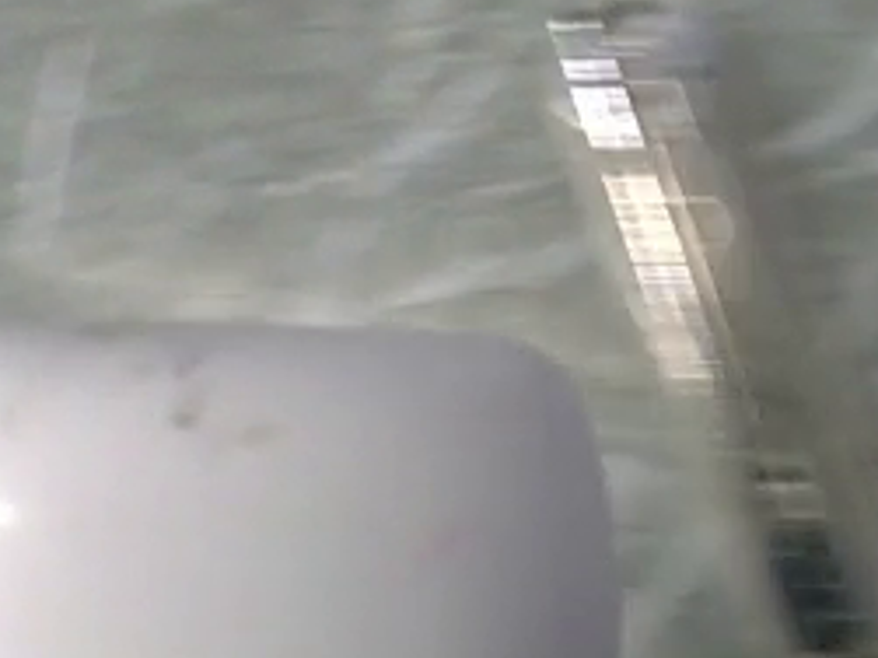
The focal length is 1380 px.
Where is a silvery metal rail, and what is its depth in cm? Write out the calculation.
Pixel: (666, 208)
Endpoints: (696, 440), (830, 389)
Size in pixels = sqrt((830 - 696)^2 + (440 - 389)^2) = 143 px
Actual size: about 2.9 cm
Distance from the camera = focal length * actual size / size in pixels = 1380 * 2.9 / 143 = 28.0 cm
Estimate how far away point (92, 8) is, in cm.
35.8
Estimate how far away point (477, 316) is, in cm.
31.2
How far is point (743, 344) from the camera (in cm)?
28.6
